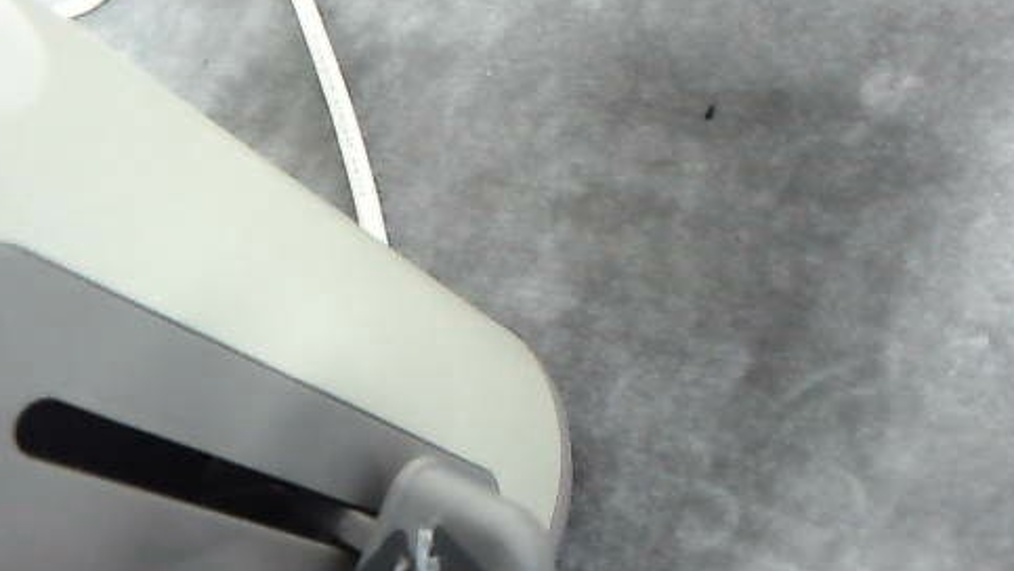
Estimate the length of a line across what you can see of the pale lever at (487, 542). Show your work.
Real size ≈ 2.7 cm
Edge pixels: (382, 501), (554, 568)
Size in the image = √((554 − 382)² + (568 − 501)²) = 185 px
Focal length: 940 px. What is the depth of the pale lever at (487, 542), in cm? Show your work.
Distance = focal length × real size ÷ size in the image = 940 × 2.7 ÷ 185 = 13.7 cm
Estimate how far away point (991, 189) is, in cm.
18.3
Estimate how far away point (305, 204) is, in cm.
14.1
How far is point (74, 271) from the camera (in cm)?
10.3
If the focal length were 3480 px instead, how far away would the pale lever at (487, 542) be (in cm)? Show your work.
Distance = focal length × real size ÷ size in the image = 3480 × 2.7 ÷ 185 = 50.8 cm
